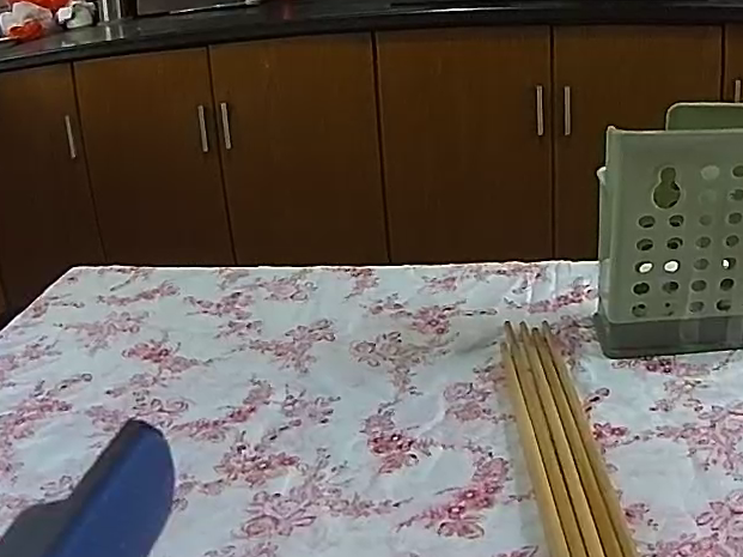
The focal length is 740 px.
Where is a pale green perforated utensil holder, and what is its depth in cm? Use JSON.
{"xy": [706, 207], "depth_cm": 39.6}
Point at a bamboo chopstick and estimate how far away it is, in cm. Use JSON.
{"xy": [533, 450], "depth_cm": 34.0}
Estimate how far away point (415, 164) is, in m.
1.56
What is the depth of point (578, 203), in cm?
159.0
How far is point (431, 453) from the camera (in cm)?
34.9
